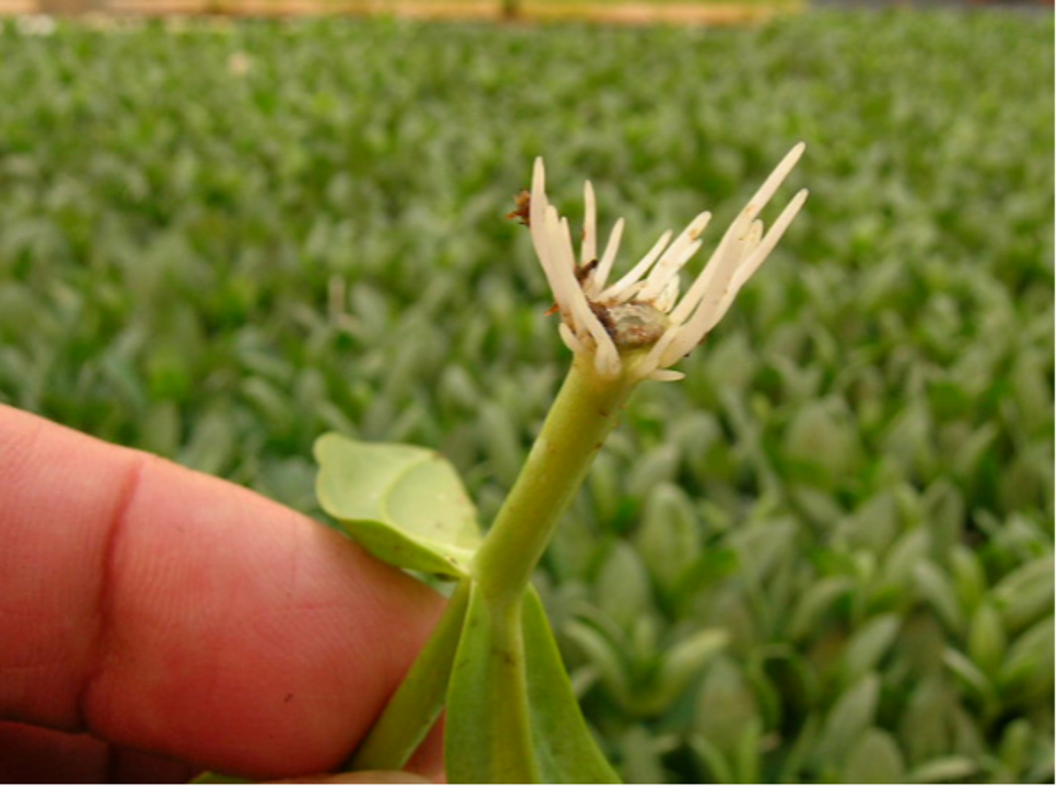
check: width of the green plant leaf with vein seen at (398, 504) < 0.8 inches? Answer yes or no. Yes
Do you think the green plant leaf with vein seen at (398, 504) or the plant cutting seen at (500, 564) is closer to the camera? The plant cutting is nearer.
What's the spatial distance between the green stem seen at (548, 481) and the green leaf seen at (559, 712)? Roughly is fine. The distance is about 1 inch.
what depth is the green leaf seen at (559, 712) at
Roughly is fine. 5 inches from the camera.
